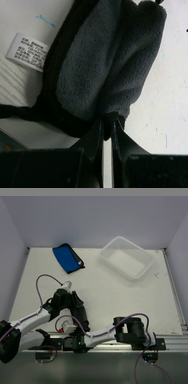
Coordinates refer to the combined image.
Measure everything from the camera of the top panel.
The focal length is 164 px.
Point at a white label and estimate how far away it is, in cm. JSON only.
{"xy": [27, 52], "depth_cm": 12.1}
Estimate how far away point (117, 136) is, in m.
0.097
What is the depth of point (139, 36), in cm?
15.5
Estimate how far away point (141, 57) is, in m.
0.155
